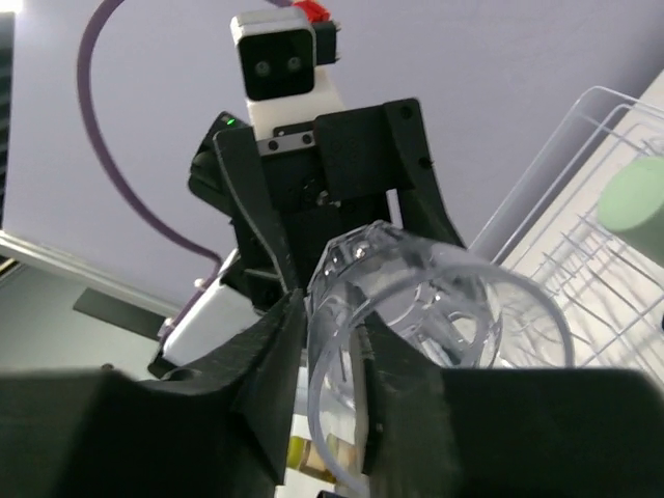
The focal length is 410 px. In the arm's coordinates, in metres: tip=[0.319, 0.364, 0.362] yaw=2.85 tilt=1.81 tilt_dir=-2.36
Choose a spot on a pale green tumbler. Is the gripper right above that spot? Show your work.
Pale green tumbler: pixel (630, 206)
Where the gripper would land: right of the picture
Offset right in the picture ~ 0.094 m (measured parallel to the ground, though from here the point appears left of the landing spot)
Offset up in the picture ~ 0.146 m
Picture right, in the arm's axes = (cos(yaw), sin(yaw)) = (cos(2.85), sin(2.85)) = (-0.958, 0.287)
Picture up, in the arm's axes = (-sin(yaw), cos(yaw)) = (-0.287, -0.958)
Move = offset right * picture right + offset up * picture up = 0.094 * (-0.958, 0.287) + 0.146 * (-0.287, -0.958) = (-0.132, -0.113) m
Target = tip + move = (0.319, 0.364) + (-0.132, -0.113) = (0.187, 0.251) m
Distance to move = sqrt((-0.132)**2 + (-0.113)**2) = 0.174 m
Lined up (within 0.02 m)? 0.174 >= 0.02, so no
